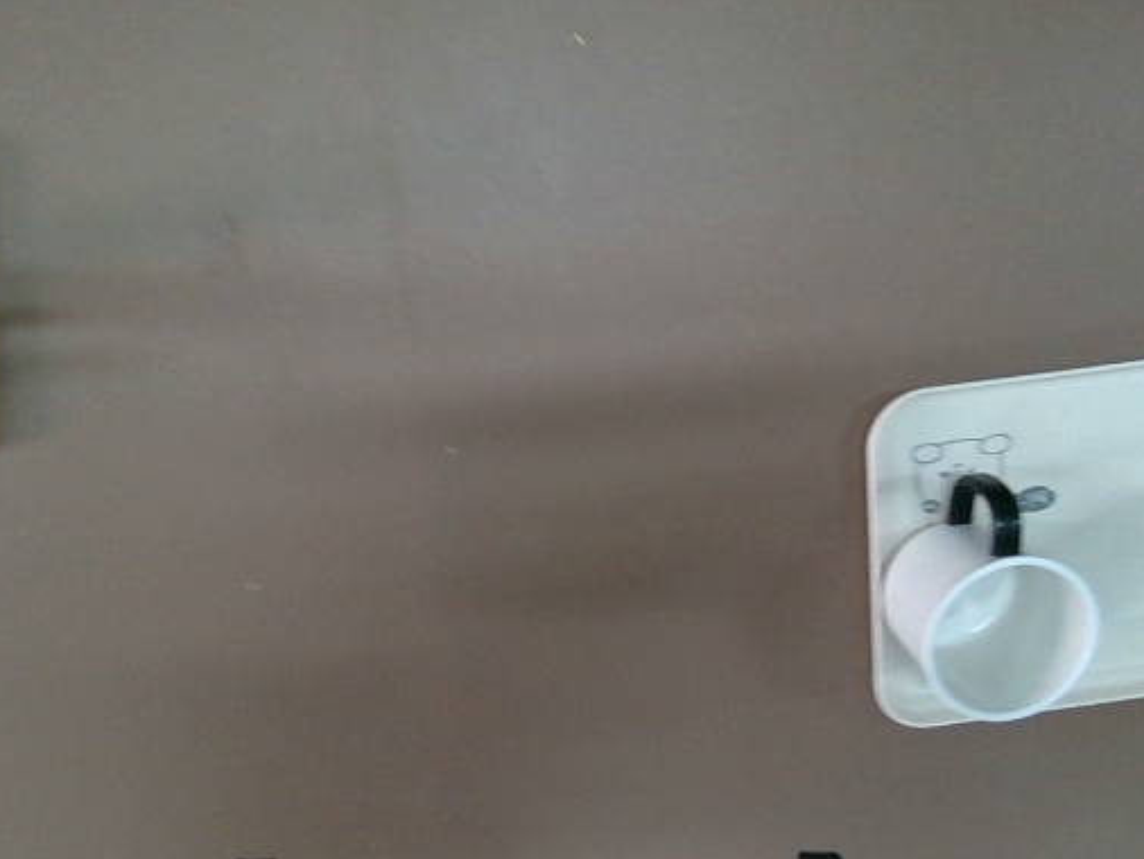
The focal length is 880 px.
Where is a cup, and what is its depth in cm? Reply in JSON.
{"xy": [995, 625], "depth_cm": 54.6}
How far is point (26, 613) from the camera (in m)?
0.521
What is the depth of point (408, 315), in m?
0.477
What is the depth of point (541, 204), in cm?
46.2
